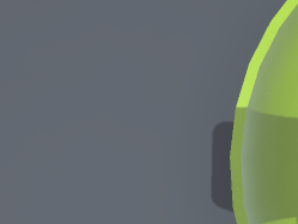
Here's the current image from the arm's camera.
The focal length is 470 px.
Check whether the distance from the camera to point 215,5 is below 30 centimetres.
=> Yes
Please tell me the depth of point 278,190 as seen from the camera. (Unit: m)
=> 0.153 metres
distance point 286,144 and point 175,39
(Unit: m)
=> 0.060 metres
